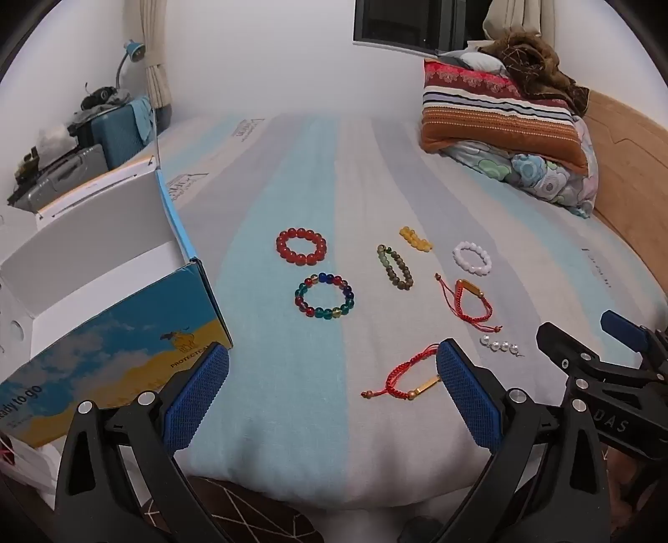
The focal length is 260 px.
Determine the distance from the striped bed sheet located at [292, 397] to the surface at [117, 216]. (in cm) Roughly is fine. Answer in JSON.
=> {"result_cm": 33}
What is the range offset of the surface at [251, 281] behind the surface at [122, 366]? (in cm) Roughly is fine. Answer in JSON.
=> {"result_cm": 15}
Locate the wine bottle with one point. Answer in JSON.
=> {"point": null}
